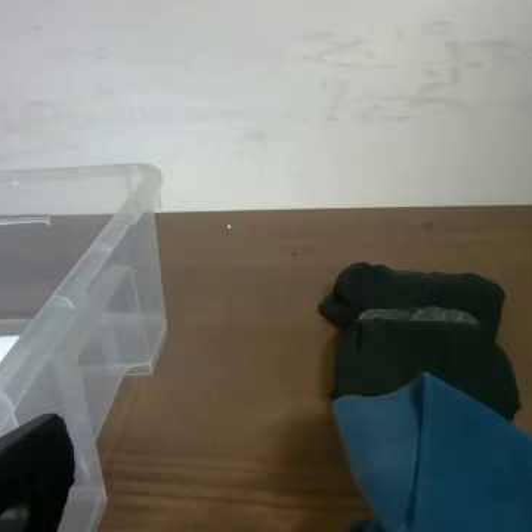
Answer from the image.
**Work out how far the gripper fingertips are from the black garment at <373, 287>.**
~316 millimeters

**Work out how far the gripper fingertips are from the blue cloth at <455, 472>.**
~134 millimeters

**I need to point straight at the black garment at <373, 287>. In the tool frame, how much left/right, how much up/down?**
61 millimeters to the right / 114 millimeters down

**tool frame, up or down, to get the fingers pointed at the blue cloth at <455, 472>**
down

